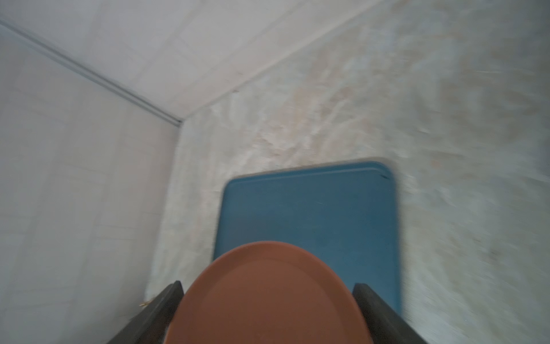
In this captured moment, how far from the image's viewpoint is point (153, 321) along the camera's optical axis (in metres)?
0.070

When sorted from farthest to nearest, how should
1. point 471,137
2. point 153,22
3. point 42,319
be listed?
point 42,319, point 153,22, point 471,137

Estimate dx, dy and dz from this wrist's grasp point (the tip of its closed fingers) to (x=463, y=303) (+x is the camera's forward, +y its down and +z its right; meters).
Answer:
(0.122, 0.076, 0.223)

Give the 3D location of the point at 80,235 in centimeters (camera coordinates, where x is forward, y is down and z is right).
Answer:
(59.1, 15.0, -57.1)

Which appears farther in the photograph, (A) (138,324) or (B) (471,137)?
(B) (471,137)

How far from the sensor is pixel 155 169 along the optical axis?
76.8cm

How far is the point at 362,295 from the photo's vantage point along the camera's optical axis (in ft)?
0.283

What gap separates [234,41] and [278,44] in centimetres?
10.5

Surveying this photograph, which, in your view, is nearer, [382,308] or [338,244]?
[382,308]

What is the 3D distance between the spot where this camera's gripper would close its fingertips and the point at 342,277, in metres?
0.245

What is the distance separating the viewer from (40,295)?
52.3cm

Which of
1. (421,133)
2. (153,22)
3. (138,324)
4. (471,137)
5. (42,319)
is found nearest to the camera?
(138,324)

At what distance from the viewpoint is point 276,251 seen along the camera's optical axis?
0.092m

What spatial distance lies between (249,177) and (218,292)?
1.282 feet

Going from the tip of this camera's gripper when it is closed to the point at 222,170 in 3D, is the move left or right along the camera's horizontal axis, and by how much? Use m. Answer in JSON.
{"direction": "left", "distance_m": 0.127}

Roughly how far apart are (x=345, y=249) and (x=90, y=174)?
77.0 cm

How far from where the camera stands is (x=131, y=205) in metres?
0.697

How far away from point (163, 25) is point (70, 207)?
557 millimetres

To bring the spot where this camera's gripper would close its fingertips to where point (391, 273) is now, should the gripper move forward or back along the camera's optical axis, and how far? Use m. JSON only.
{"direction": "forward", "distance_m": 0.165}

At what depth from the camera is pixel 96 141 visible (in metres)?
0.639

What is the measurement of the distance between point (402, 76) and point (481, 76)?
0.092 meters

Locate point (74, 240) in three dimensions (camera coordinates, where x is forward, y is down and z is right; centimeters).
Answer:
(58.1, 16.1, -57.9)

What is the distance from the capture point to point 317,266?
0.275 ft

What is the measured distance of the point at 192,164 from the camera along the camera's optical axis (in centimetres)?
66.9

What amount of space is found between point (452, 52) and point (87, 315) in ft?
3.406

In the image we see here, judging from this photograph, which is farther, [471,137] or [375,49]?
[375,49]

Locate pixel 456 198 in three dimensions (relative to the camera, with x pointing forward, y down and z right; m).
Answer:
(0.242, 0.018, 0.239)
